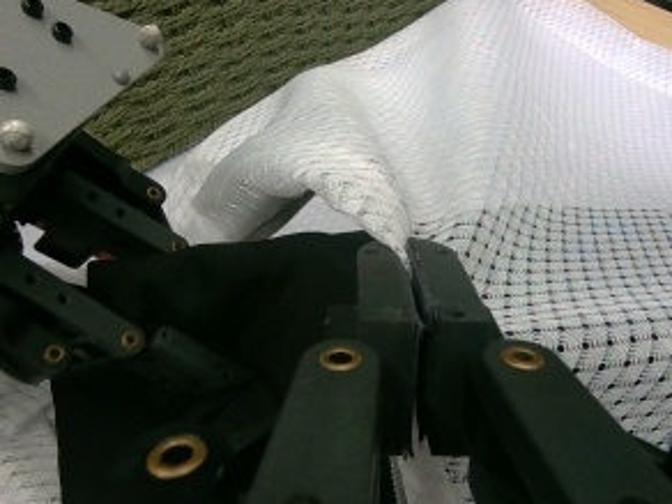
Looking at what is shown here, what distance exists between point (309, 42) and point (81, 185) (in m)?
0.209

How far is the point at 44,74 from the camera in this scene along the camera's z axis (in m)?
0.110

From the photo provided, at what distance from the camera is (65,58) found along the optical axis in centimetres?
11.4

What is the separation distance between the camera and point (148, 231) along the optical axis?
18.1cm

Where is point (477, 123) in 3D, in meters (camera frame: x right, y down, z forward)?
(0.089, -0.081, 0.311)

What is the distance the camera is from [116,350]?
0.494 feet

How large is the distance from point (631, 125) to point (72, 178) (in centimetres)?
31.3

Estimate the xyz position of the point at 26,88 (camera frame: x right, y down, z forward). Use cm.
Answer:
(-6.5, -3.4, 10.6)

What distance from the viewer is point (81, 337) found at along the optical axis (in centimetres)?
14.9

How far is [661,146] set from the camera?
29.6cm

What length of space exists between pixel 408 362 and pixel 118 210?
13.4 centimetres

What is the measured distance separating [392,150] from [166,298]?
0.562ft

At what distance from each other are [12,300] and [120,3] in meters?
0.164

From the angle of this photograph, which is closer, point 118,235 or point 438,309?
point 438,309

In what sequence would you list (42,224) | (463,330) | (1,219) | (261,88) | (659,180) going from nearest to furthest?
(463,330) < (1,219) < (42,224) < (659,180) < (261,88)

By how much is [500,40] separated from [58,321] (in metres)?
0.343

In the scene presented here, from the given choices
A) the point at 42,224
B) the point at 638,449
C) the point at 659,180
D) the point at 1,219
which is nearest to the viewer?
the point at 638,449

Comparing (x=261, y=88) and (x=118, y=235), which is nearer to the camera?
(x=118, y=235)

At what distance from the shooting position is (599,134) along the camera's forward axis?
304 mm

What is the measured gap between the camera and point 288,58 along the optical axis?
328mm

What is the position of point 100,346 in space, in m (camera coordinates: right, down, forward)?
(-0.070, 0.028, 0.151)

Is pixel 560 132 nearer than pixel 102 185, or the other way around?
pixel 102 185

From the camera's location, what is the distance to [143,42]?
128 mm
